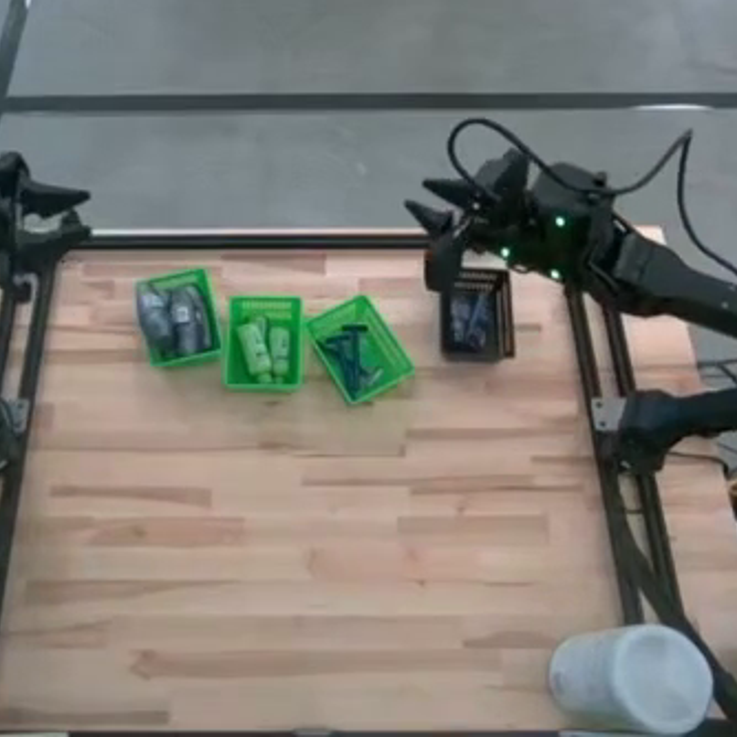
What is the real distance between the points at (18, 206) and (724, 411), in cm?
83.9
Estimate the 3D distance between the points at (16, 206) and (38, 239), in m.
0.073
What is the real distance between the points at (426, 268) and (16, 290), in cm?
43.3
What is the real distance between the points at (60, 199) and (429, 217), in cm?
41.8
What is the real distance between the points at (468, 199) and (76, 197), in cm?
45.0
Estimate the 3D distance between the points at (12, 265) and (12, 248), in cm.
3.3
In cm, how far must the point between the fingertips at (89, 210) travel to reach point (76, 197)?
2.8
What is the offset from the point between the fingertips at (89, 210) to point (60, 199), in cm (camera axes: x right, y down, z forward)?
-3.7, -1.5, 1.5
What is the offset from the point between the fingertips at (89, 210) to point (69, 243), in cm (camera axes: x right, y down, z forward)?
-1.8, 3.9, -1.4
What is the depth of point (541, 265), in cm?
73.8
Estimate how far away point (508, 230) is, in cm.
73.7
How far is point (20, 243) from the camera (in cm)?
73.9
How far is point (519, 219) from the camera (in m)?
0.746
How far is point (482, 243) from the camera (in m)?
0.771
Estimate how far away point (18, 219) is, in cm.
78.8
